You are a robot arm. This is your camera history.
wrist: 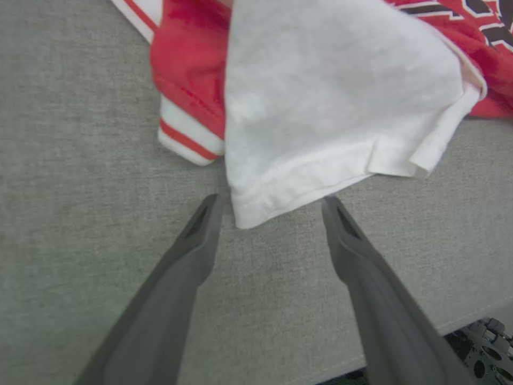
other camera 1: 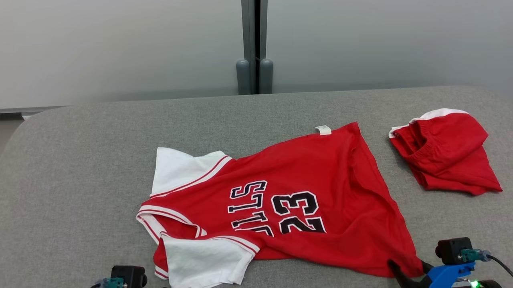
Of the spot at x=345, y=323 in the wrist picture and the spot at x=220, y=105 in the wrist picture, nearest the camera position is the spot at x=220, y=105 in the wrist picture.
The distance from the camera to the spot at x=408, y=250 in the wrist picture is 14.5 centimeters.
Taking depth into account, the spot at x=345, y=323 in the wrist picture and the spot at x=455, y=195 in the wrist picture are 10.5 centimeters apart.
